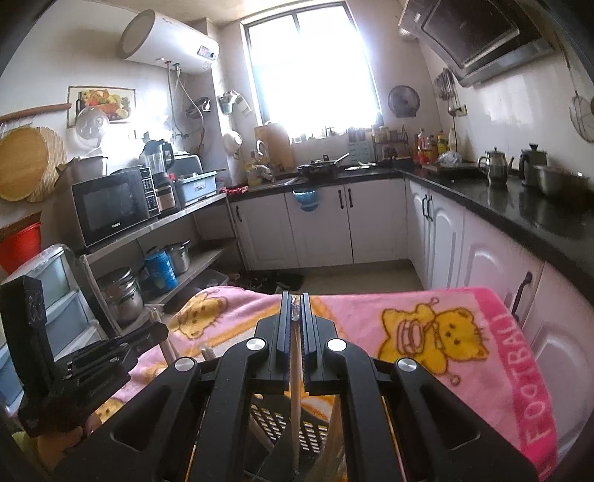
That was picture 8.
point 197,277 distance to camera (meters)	1.38
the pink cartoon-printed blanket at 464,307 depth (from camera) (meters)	0.37
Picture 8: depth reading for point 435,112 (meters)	1.45
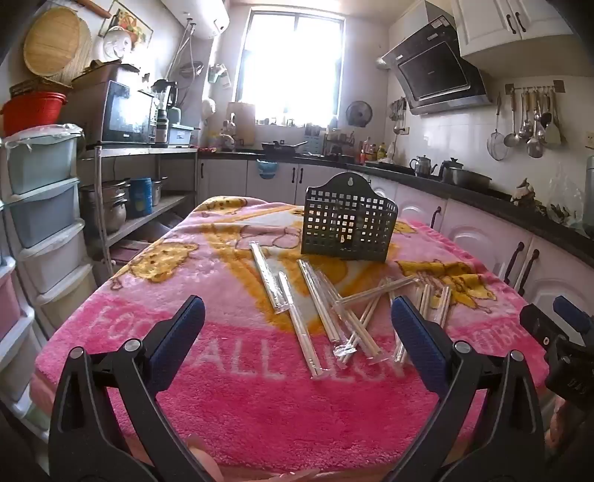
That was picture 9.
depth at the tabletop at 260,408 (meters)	0.14
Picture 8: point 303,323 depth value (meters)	0.10
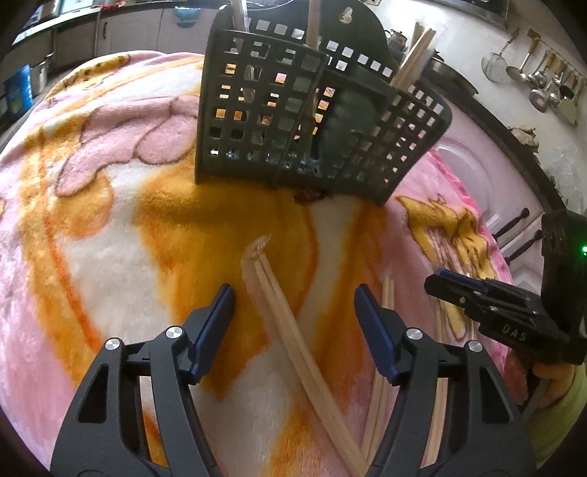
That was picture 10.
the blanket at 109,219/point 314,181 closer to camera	blanket at 109,219
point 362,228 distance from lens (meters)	0.18
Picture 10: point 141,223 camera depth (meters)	0.12
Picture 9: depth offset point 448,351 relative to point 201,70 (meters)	-1.53
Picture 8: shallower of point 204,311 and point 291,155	point 204,311
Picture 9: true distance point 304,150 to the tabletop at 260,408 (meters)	2.34
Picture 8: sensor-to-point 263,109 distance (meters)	1.96
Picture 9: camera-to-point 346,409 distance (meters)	0.15
